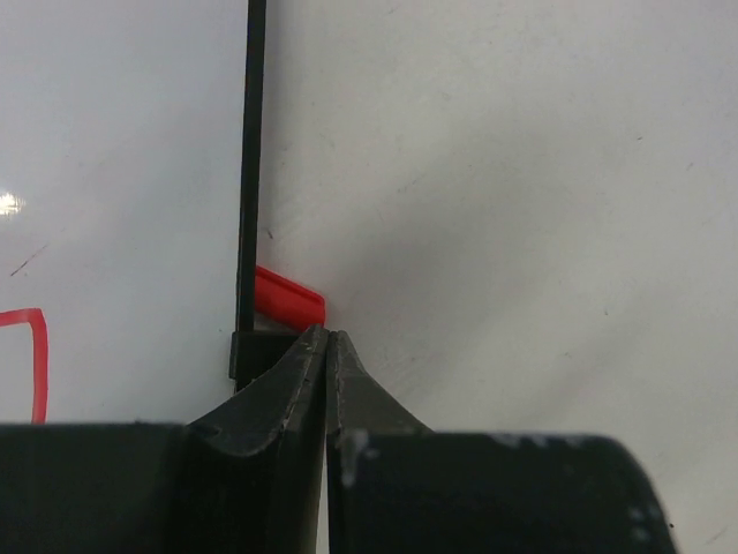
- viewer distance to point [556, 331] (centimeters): 19.0
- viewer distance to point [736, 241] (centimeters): 20.1
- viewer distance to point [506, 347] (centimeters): 18.7
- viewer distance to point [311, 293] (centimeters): 17.3
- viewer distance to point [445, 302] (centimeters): 18.3
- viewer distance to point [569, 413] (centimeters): 19.3
